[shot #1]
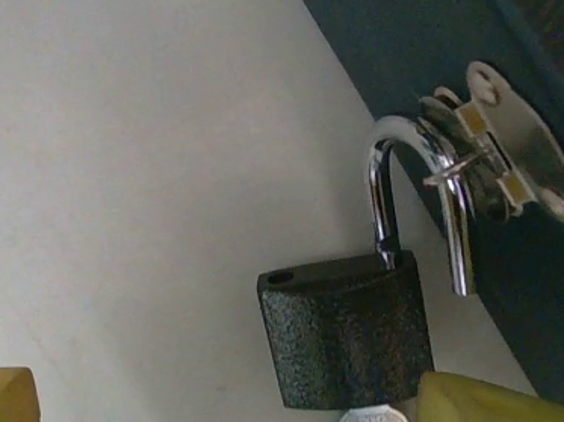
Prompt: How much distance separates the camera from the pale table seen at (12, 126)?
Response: 130 mm.

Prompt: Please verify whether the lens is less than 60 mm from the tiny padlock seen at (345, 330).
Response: No.

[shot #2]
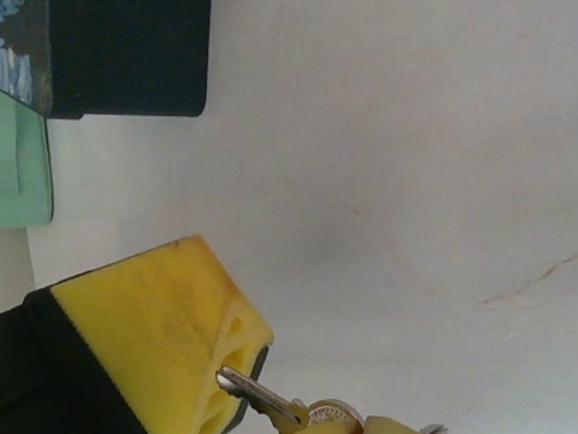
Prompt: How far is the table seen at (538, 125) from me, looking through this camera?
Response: 144 mm.

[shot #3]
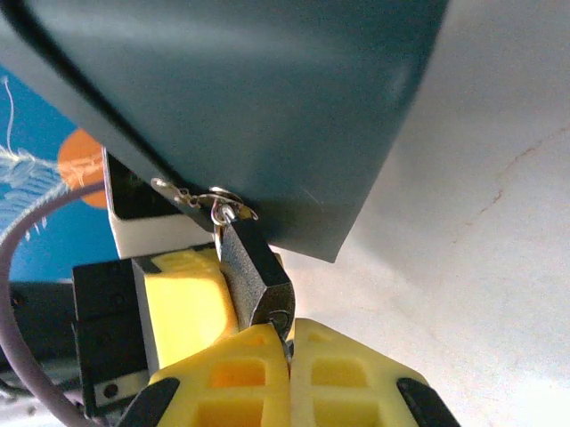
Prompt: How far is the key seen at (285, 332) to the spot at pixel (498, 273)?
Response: 106 mm.

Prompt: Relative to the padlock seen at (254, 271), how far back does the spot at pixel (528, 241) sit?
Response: 39 mm.

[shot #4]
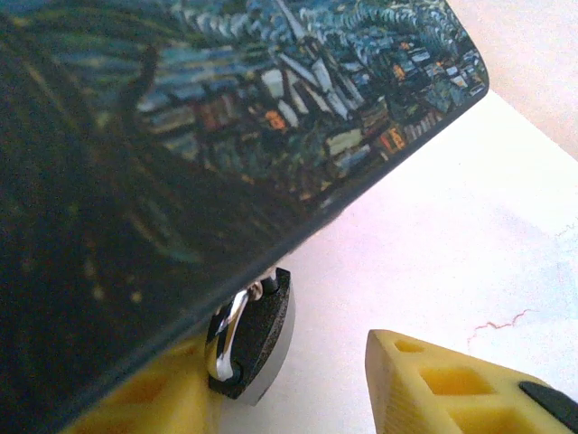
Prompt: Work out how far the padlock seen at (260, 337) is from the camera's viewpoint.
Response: 90 mm.

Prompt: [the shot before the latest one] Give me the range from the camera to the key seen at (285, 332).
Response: 83 mm.

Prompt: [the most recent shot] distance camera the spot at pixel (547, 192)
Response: 311 mm.

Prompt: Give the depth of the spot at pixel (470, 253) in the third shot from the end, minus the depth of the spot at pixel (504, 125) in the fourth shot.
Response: -149 mm.

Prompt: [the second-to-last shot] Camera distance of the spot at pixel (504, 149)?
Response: 140 mm.

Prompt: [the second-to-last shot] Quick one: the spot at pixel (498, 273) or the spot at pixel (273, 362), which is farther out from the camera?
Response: The spot at pixel (498, 273).

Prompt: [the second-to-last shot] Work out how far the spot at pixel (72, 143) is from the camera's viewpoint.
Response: 630 mm.

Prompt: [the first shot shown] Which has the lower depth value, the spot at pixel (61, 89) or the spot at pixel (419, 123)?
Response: The spot at pixel (419, 123).

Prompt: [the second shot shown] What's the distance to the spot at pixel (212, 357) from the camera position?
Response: 123 mm.

